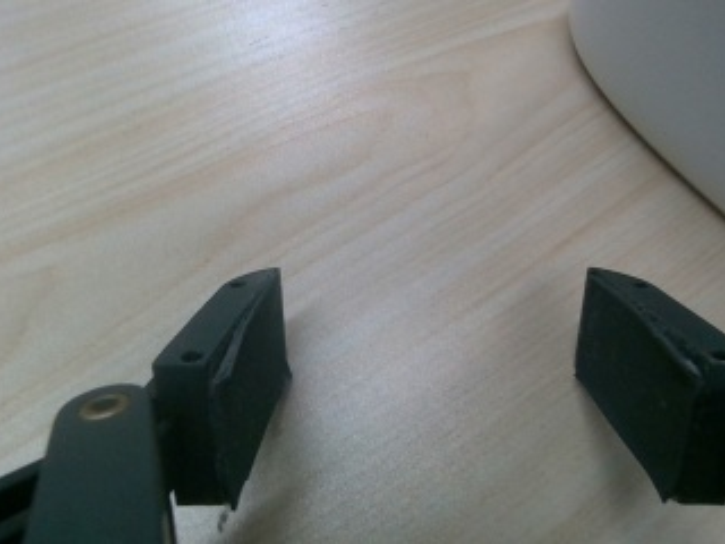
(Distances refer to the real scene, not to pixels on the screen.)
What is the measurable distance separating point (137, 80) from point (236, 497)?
0.135m

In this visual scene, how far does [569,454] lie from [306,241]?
7.8 centimetres

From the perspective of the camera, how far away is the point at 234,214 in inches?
5.16

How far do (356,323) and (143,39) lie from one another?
0.403 ft

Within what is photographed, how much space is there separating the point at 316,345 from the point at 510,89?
102 millimetres

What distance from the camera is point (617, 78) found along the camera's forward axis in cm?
14.2

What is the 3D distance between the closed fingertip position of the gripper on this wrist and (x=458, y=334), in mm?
11

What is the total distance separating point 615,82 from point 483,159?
4.8cm

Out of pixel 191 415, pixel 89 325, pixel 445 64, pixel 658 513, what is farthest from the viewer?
pixel 445 64

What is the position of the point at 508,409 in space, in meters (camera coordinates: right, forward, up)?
(0.032, 0.106, -0.030)

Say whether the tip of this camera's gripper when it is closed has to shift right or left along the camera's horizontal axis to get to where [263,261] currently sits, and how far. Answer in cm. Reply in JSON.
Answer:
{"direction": "left", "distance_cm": 3.9}

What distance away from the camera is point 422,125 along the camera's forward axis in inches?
5.72

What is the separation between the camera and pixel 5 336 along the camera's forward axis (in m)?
0.116

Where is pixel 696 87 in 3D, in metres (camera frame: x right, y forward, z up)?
(0.086, 0.122, 0.048)

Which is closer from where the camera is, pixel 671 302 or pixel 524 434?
pixel 671 302

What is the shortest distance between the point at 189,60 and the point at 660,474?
165 mm

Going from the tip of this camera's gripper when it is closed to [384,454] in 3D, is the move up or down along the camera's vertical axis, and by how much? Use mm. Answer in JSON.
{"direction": "down", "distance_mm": 30}

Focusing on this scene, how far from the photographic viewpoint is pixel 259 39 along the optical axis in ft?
0.537

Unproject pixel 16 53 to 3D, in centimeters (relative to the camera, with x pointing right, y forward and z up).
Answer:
(-11.0, 16.1, 7.0)

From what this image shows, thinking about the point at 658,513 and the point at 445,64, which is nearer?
the point at 658,513

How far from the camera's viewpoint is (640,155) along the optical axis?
0.139 meters

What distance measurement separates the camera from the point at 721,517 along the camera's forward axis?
8.1 centimetres

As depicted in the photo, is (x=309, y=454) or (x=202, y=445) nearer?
(x=202, y=445)

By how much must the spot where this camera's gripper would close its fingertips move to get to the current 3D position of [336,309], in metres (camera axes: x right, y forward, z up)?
(-0.021, 0.005, -0.001)

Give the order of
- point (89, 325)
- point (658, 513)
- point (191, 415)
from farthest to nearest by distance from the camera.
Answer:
point (89, 325)
point (658, 513)
point (191, 415)

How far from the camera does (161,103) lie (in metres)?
0.150

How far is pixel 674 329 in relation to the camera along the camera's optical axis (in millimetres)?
69
